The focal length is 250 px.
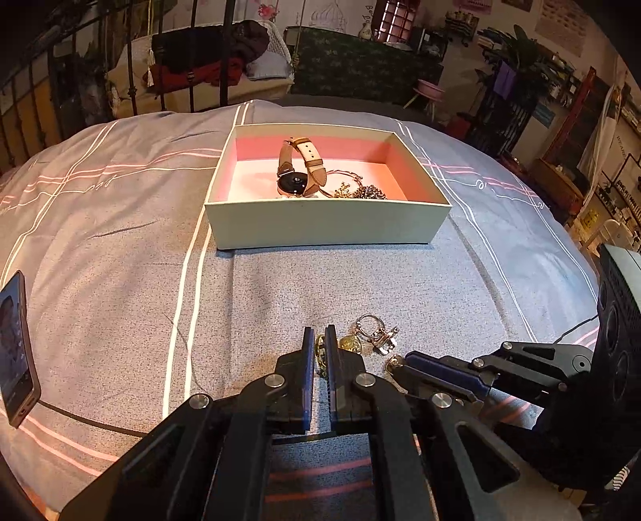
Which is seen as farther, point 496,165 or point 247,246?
point 496,165

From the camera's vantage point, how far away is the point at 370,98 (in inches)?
86.06

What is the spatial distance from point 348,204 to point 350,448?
0.519ft

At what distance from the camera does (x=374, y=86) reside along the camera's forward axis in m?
2.075

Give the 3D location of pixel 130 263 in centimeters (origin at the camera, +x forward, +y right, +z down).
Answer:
(16.4, -16.2, -0.5)

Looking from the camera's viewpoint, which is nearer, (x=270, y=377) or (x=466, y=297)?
(x=270, y=377)

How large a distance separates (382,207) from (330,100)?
2.376 meters

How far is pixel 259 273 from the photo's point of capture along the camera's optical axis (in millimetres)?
179

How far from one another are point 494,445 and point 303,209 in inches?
6.63

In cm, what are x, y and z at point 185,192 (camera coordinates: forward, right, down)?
(22.8, -14.5, -8.3)

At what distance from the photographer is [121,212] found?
0.637 ft

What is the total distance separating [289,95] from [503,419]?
2527 millimetres

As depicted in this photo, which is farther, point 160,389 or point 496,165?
point 496,165

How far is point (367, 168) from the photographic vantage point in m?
0.290

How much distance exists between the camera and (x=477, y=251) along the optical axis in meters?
0.236

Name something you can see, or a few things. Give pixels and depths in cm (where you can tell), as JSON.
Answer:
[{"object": "watch", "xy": [294, 172], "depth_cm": 25.0}, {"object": "bed", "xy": [120, 260], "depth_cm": 16.3}, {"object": "phone", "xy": [15, 353]}, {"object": "gold ring", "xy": [320, 353]}, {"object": "open box", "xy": [329, 224], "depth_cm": 18.6}]

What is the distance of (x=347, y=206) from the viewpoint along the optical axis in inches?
6.86

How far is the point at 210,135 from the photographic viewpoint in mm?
309
